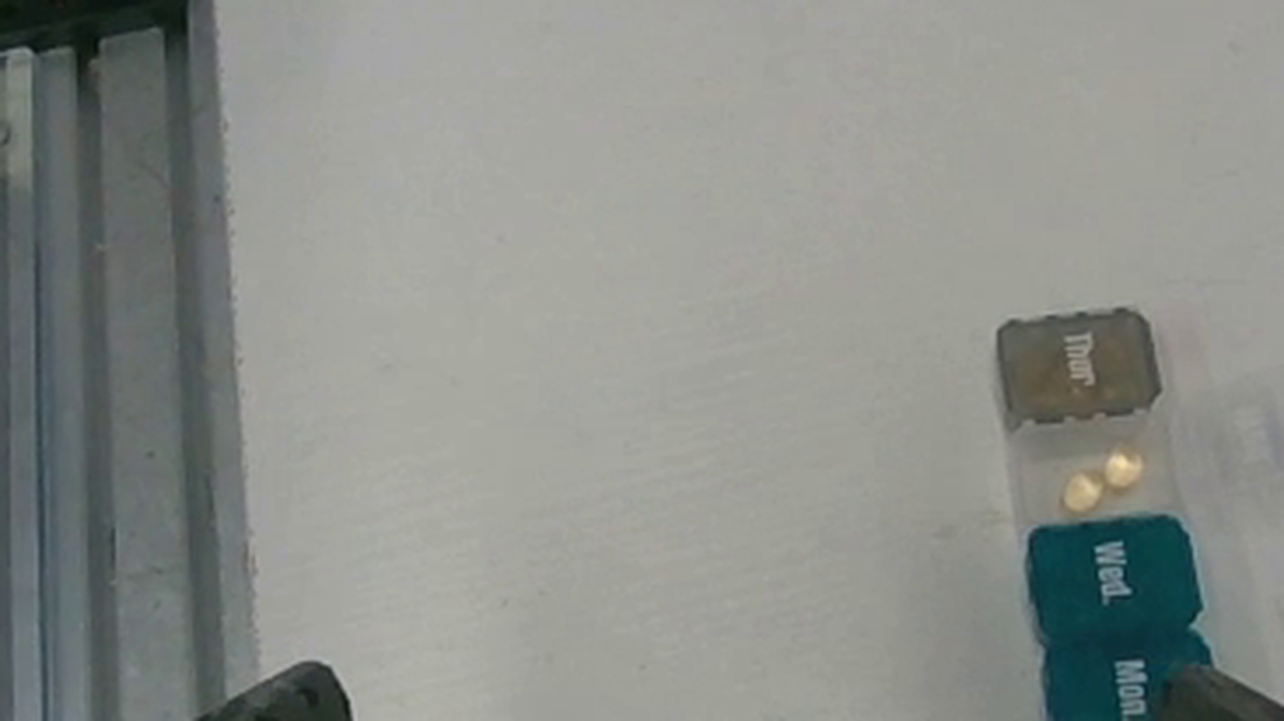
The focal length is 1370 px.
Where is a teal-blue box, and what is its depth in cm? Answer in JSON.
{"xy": [1117, 575], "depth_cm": 33.1}
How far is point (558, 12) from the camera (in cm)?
42.2
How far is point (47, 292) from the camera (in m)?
0.410
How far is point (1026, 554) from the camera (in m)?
0.338
